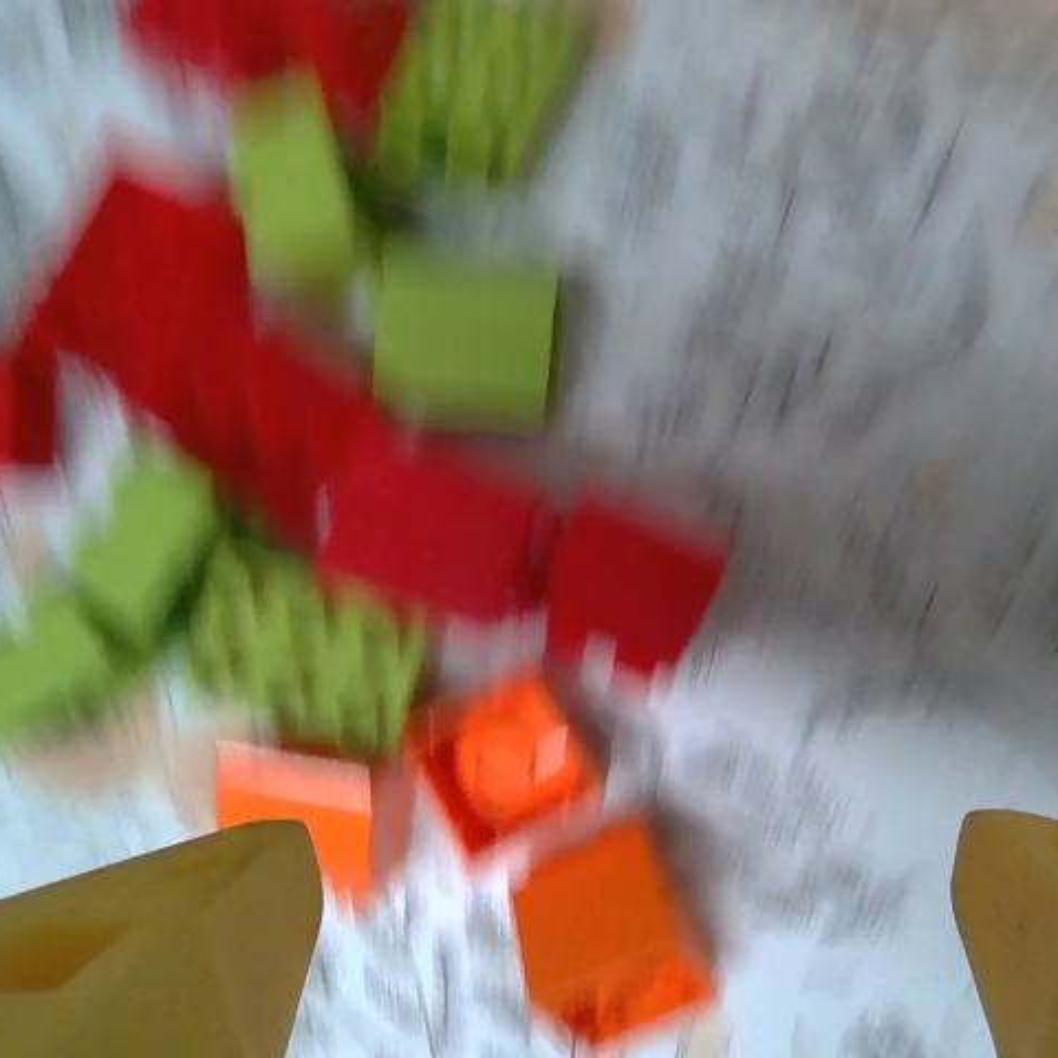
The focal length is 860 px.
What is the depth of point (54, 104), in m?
0.211
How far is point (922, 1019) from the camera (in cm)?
18.6
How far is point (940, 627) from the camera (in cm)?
19.1
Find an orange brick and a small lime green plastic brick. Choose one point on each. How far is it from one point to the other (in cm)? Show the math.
Orange brick: pixel (609, 937), depth ~ 16.3 cm
Small lime green plastic brick: pixel (461, 362), depth ~ 18.4 cm
Offset in the image plane ~ 11.8 cm
Depth offset = 18.4 - 16.3 = 2.1 cm
Distance = sqrt(offset in the image plane**2 + depth offset**2) = sqrt(11.8**2 + 2.1**2) = 12.0 cm
